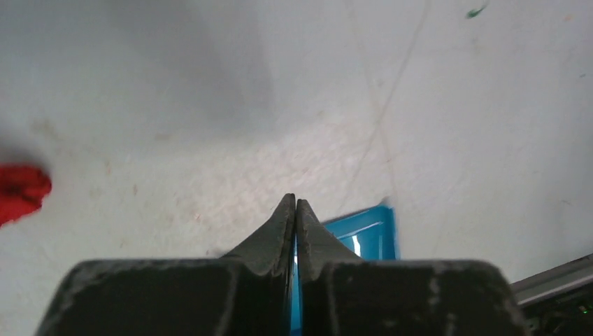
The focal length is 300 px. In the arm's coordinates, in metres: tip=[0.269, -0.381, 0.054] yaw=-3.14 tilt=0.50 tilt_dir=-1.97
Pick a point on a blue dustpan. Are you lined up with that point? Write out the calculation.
Blue dustpan: pixel (365, 231)
Going straight down, the gripper lands at: (281, 170)
Error right in the image ≈ 0.059 m
Error up in the image ≈ -0.053 m
Image right, in the arm's axes = (cos(yaw), sin(yaw)) = (cos(-3.14), sin(-3.14)) = (-1.000, -0.002)
Image up, in the arm's axes = (-sin(yaw), cos(yaw)) = (0.002, -1.000)
Move = error right × image right + error up × image up = 0.059 × (-1.000, -0.002) + (-0.053) × (0.002, -1.000) = (-0.059, 0.053) m
New position = tip + move = (0.269, -0.381) + (-0.059, 0.053) = (0.210, -0.328) m
Distance to move = √((-0.059)² + 0.053²) = 0.079 m
Lined up (within 0.02 m)? 0.079 ≥ 0.02, so no
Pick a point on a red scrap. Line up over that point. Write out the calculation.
Red scrap: pixel (25, 185)
Going straight down, the gripper lands at: (281, 170)
Error right in the image ≈ -0.129 m
Error up in the image ≈ 0.010 m, after correcting for the viewing angle (in raw pixels, the point is below the landing spot)
Image right, in the arm's axes = (cos(yaw), sin(yaw)) = (cos(-3.14), sin(-3.14)) = (-1.000, -0.002)
Image up, in the arm's axes = (-sin(yaw), cos(yaw)) = (0.002, -1.000)
Move = error right × image right + error up × image up = -0.129 × (-1.000, -0.002) + 0.010 × (0.002, -1.000) = (0.129, -0.010) m
New position = tip + move = (0.269, -0.381) + (0.129, -0.010) = (0.398, -0.391) m
Distance to move = √(0.129² + (-0.010)²) = 0.129 m
Already lined up (within 0.02 m)? 0.129 ≥ 0.02, so no
